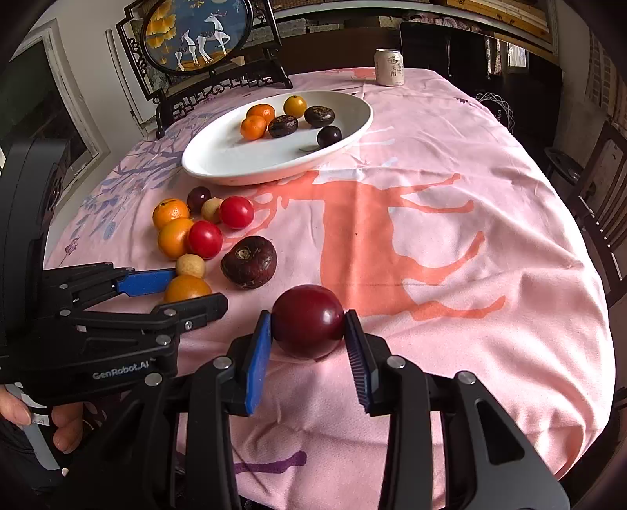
Looking at this photo, what's the depth of pixel column 377, row 312, in cm? Roughly is fine. Use a full sentence.

The distance from the camera to pixel column 377, row 312 is 14 centimetres.

How big is the depth gap between the drink can at pixel column 388, row 67 and the pink patterned cloth at pixel column 451, row 255, in cm? Roughly is fine. Use a full sentence.

Compared with the pink patterned cloth at pixel column 451, row 255, the drink can at pixel column 388, row 67 is farther from the lens by 23 centimetres.

Where along the depth axis is the dark red plum at pixel column 307, row 319, counting from the camera, in cm? Roughly is fine. Use a full sentence.

Looking through the camera, the dark red plum at pixel column 307, row 319 is about 11 centimetres away.

Guess how far pixel column 284, row 446 is from the lens. I need it in cm. Roughly is fine. Use a full sentence.

Pixel column 284, row 446 lies at roughly 9 centimetres from the camera.

Next: pixel column 134, row 163 or pixel column 231, row 425, which is closer to the camera? Use a full sentence.

Looking at pixel column 134, row 163 and pixel column 231, row 425, the camera sits closer to pixel column 231, row 425.

Give me the depth of pixel column 339, row 96. I need it in cm. Roughly is fine. Use a full sentence.

From where the picture was taken, pixel column 339, row 96 is about 31 centimetres away.

Does pixel column 108, row 246 appear closer to the camera than pixel column 152, row 322 in this picture?

no

